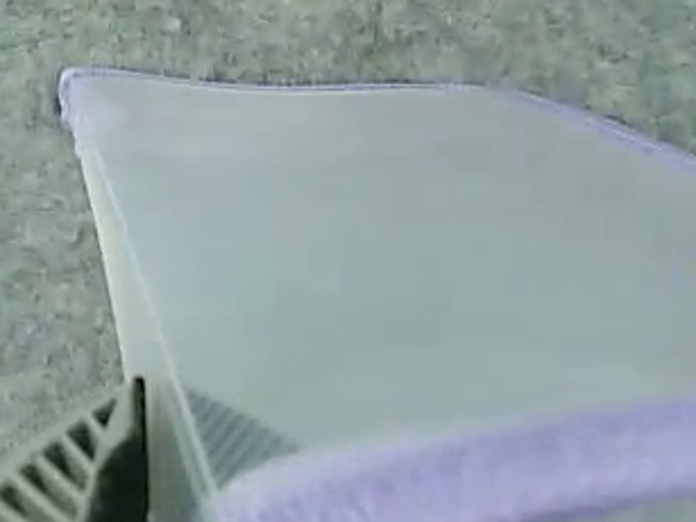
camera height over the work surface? 267mm
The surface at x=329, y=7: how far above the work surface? 0mm
